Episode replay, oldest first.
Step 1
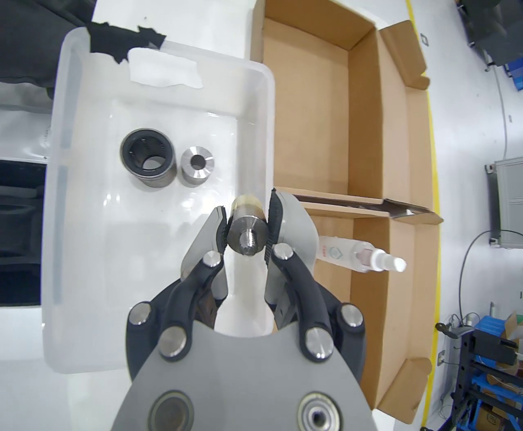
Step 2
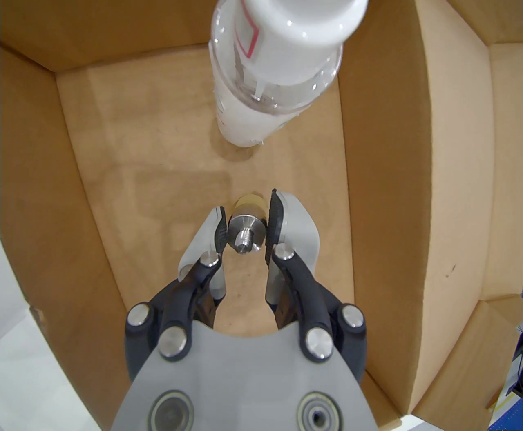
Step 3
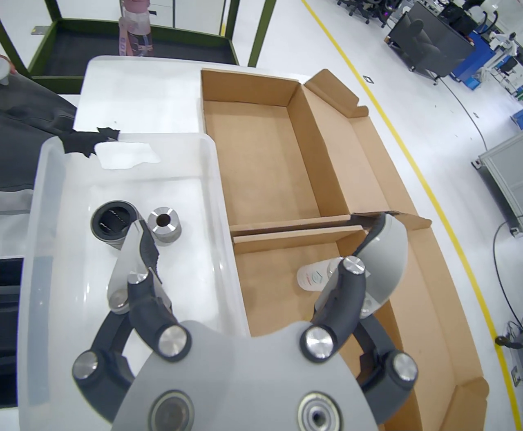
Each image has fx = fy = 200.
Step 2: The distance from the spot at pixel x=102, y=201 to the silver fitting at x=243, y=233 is four inches.
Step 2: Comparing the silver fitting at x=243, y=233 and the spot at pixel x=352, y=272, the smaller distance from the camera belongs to the silver fitting at x=243, y=233.
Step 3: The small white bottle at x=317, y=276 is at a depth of ten inches.
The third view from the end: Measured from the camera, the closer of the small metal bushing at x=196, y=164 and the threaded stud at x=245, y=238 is the threaded stud.
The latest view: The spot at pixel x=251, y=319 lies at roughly eleven inches from the camera.
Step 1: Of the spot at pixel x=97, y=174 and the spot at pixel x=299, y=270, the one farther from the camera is the spot at pixel x=97, y=174.
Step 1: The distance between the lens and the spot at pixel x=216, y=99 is ten inches.
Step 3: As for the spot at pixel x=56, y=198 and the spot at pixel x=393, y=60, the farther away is the spot at pixel x=393, y=60.
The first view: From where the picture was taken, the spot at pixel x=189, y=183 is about eleven inches away.
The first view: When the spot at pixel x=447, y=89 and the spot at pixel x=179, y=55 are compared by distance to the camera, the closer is the spot at pixel x=179, y=55.
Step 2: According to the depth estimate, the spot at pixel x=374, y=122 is five inches from the camera.
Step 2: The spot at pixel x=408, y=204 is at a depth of five inches.
